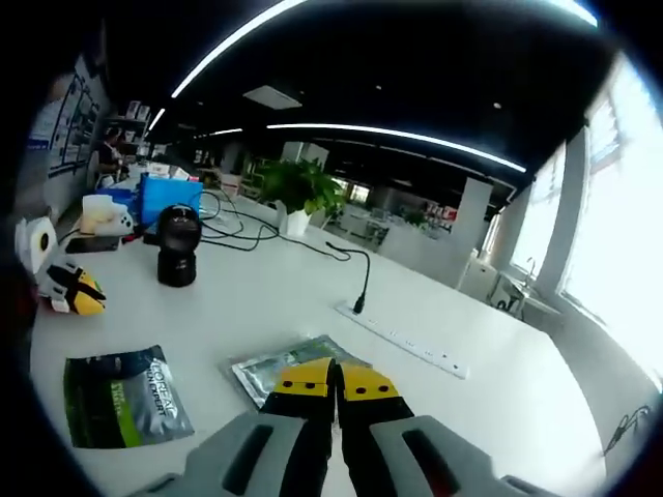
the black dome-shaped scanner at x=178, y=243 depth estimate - 29 cm.
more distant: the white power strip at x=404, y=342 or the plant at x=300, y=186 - The plant.
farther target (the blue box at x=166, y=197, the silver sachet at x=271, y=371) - The blue box.
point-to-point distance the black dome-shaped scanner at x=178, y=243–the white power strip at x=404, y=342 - 44 cm.
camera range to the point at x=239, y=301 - 34 cm.
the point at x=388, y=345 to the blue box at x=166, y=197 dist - 72 cm.
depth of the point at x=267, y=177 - 74 cm.
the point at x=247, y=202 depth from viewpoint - 135 cm.
